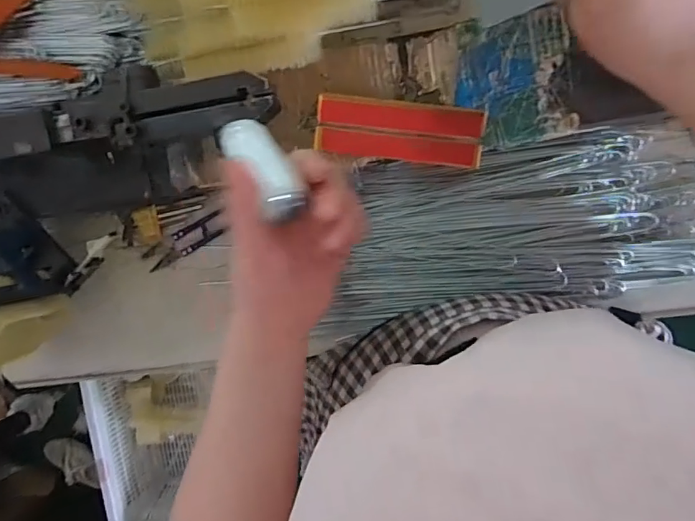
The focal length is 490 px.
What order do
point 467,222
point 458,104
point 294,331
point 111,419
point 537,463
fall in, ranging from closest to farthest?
point 537,463
point 294,331
point 458,104
point 467,222
point 111,419

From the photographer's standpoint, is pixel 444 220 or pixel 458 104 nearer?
pixel 458 104

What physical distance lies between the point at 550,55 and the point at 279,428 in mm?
360

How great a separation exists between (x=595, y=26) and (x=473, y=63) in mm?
137

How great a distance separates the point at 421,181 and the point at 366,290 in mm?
119

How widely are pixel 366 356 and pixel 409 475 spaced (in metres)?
0.20

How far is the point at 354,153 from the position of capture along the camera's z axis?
42.4 centimetres

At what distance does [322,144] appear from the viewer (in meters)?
0.42

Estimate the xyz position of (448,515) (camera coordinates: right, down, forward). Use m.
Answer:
(0.044, 0.111, 0.215)

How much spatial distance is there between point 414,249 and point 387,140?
0.366ft

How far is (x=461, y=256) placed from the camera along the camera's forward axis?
0.47m

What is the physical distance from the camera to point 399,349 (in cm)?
41.6

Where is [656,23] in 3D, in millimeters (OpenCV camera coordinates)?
(169, -130, 270)

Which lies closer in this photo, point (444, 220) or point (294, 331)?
point (294, 331)

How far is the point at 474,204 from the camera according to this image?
46.1cm

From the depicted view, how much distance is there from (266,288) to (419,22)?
30.5 cm

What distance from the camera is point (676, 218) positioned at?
45.7 cm

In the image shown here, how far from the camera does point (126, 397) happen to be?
872mm

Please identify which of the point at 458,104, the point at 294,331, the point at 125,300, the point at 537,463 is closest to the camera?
the point at 537,463

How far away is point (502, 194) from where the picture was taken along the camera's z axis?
0.46 metres

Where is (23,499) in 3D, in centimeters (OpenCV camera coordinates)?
(-88.7, 65.3, 135.3)

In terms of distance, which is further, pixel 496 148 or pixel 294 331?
pixel 496 148

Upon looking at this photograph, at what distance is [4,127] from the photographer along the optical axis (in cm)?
35.1
